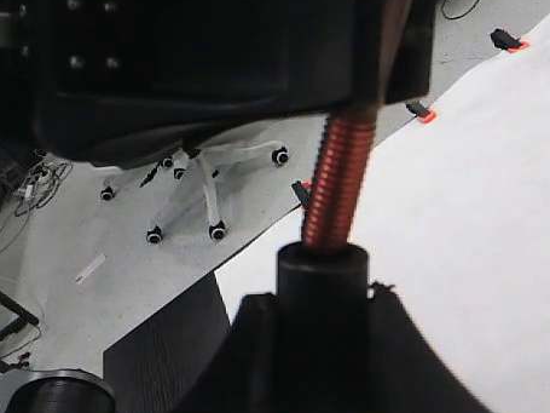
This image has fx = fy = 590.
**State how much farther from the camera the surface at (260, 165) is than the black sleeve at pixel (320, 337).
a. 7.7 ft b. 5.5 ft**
a. 7.7 ft

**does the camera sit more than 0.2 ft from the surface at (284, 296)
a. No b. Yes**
b. Yes

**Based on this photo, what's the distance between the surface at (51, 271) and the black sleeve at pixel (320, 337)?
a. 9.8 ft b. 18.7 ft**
a. 9.8 ft

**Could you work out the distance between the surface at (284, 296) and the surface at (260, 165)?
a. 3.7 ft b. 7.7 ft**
b. 7.7 ft

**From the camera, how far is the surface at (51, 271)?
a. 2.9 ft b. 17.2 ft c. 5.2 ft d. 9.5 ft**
d. 9.5 ft

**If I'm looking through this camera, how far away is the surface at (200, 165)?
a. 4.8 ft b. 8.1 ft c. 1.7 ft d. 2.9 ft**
b. 8.1 ft

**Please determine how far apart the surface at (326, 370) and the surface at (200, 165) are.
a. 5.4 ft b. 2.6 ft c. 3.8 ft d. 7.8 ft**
d. 7.8 ft

